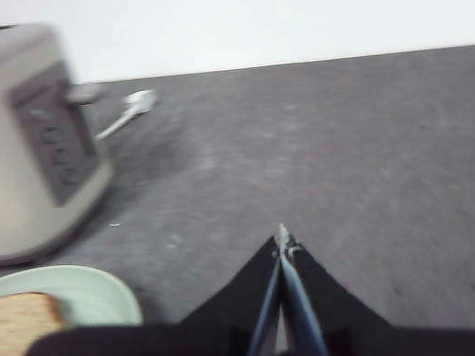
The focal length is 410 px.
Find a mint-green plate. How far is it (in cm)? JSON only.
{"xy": [92, 296], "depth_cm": 31.7}
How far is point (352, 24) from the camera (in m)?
0.718
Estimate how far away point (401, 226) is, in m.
0.348
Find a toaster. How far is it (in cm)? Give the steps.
Position in the image: (47, 169)
Opposite edges: (46, 26), (46, 251)
Size in the image = 251 − 26 = 225 px
Physical size ≈ 19.8 cm
Distance = focal length × physical size ÷ size in the image = 410 × 19.8 ÷ 225 = 36.1 cm
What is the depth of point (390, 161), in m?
0.434
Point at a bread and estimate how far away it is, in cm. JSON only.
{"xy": [16, 319], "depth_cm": 29.2}
